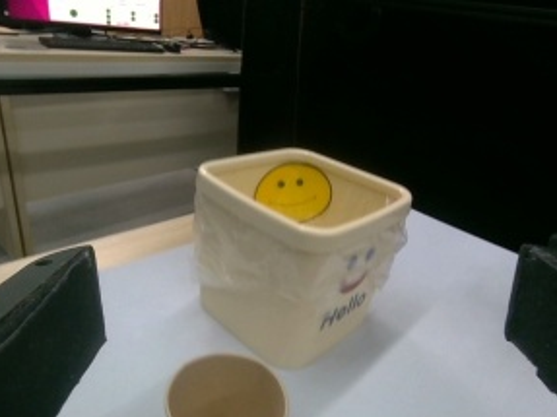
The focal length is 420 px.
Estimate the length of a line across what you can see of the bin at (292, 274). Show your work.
Actual size ≈ 22.0 cm
Edge pixels: (247, 346), (320, 156)
Size in the image = √((320 − 247)² + (346 − 156)²) = 204 px
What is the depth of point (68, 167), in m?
1.595
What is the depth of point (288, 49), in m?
1.204
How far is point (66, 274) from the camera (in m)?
0.077
